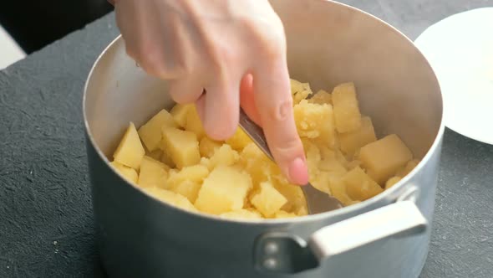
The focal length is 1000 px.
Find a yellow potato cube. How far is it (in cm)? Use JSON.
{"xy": [223, 190], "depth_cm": 59.9}
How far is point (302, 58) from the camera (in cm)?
71.4
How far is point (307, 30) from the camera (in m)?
0.691
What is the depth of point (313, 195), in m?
0.615
